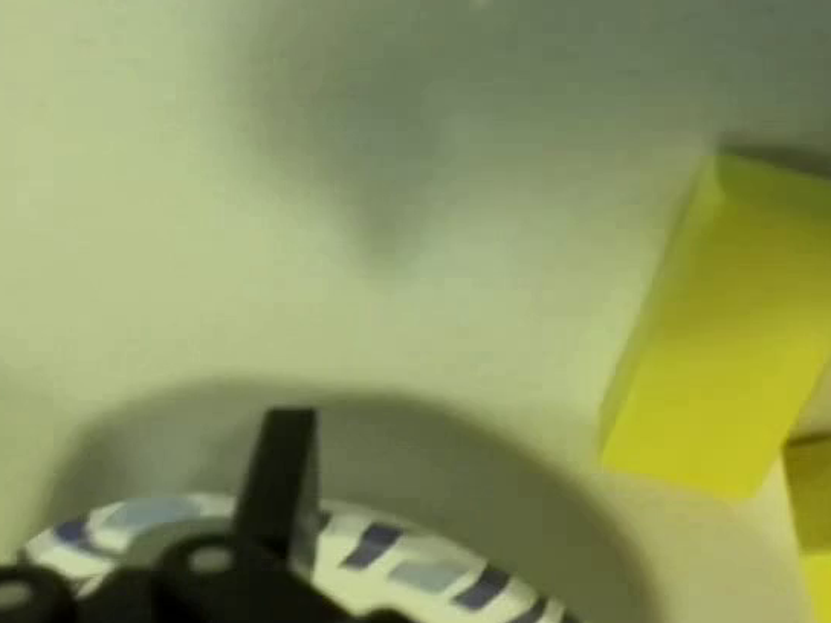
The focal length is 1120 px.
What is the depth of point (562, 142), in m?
0.18
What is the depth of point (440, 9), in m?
0.17
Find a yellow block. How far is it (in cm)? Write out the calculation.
Location: (785, 237)
Endpoints: (651, 292), (827, 365)
Span in the image = √((827 - 651)² + (365 - 292)²) = 191 px
True span ≈ 3.1 cm
Depth = focal length · true span / span in the image = 1120 · 3.1 / 191 = 18.2 cm
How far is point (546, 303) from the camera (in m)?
0.20
